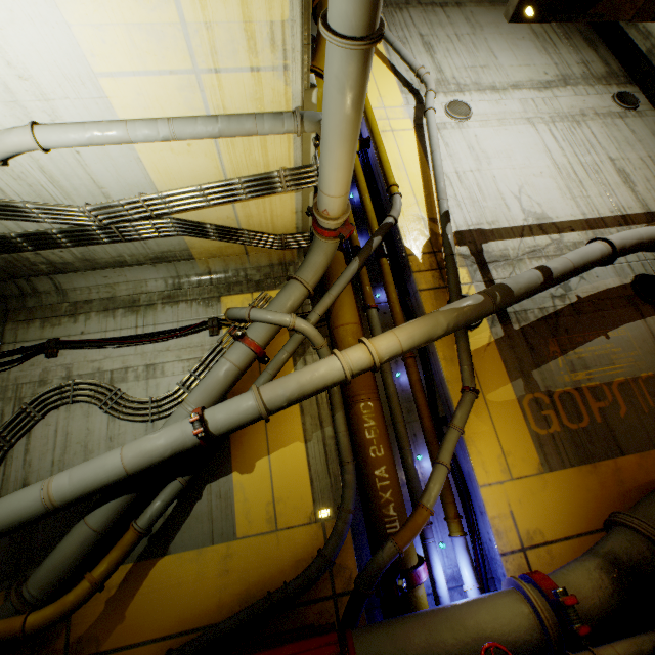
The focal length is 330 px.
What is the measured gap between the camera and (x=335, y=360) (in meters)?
5.36

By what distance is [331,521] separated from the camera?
5.56 m

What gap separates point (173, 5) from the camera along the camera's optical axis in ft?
10.2

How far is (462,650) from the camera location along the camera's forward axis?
4031 mm

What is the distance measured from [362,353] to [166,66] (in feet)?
14.5

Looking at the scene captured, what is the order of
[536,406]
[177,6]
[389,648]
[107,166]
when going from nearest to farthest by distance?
[177,6] → [389,648] → [107,166] → [536,406]

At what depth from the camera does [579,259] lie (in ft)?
21.1

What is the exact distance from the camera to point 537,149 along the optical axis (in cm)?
930

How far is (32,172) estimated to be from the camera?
14.4 ft

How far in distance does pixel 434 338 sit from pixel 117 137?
535 cm

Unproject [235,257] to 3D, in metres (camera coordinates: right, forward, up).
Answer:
(-1.93, 6.91, 1.48)

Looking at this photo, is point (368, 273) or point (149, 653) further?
point (368, 273)

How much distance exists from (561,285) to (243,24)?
313 inches

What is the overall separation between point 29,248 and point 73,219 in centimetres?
123

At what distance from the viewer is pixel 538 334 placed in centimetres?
714

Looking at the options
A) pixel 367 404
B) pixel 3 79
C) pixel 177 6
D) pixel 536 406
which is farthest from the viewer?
pixel 536 406

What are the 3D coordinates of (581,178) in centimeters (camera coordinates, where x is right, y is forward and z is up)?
(699, 900, 409)

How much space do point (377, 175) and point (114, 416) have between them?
8275 mm

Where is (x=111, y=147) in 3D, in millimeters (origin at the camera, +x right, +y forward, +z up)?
(-2822, 4270, 2342)

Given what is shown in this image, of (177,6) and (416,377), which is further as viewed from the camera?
(416,377)

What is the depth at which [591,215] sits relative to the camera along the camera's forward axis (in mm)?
8523

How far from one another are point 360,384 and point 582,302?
5650 millimetres
